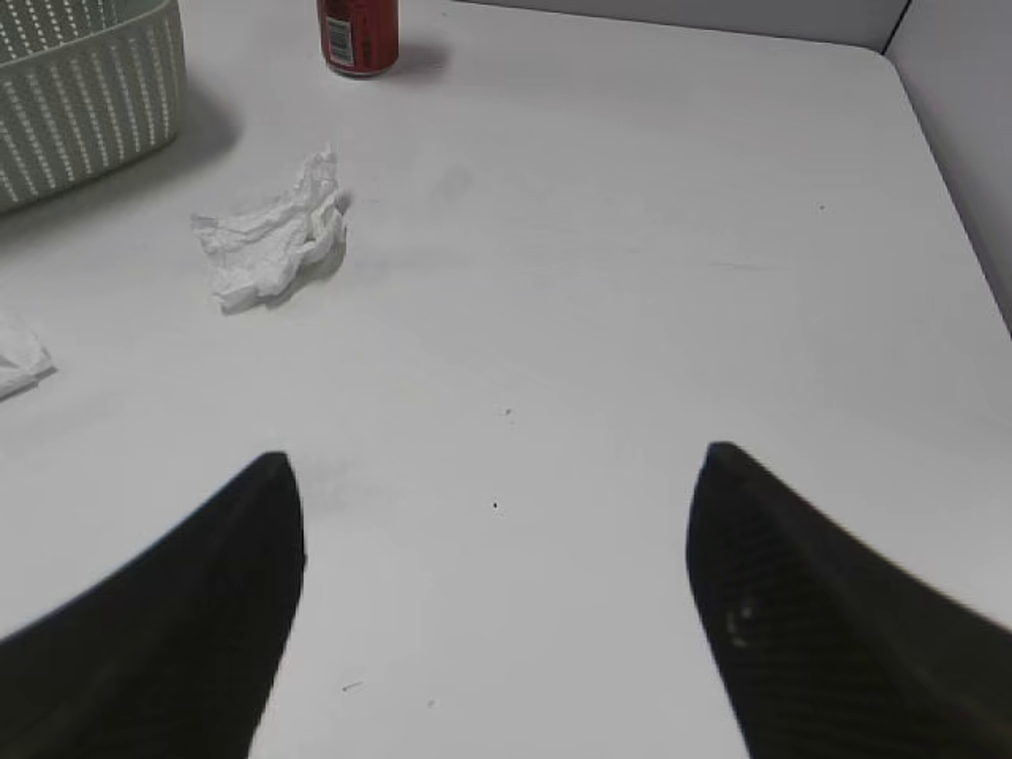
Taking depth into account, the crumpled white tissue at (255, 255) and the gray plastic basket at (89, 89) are 0.128 metres apart.
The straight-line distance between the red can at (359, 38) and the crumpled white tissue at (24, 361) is 0.309 metres.
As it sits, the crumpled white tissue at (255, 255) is 0.019 metres tall.
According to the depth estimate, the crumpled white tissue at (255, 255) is 0.438 metres from the camera.
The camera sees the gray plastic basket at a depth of 0.434 metres.
